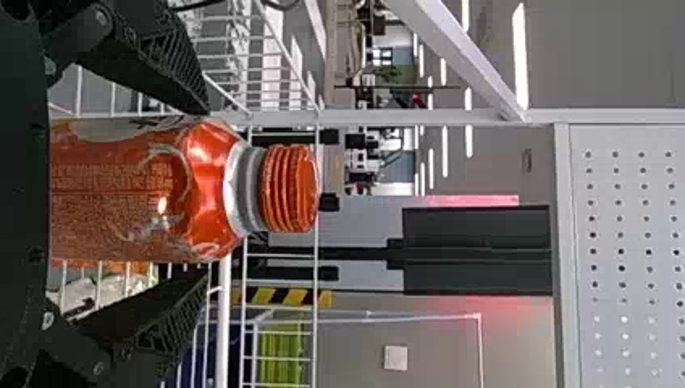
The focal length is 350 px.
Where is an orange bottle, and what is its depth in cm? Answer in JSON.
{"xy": [167, 189], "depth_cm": 12.7}
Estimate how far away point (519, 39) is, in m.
3.84
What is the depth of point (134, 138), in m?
0.13
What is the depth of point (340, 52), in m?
7.28
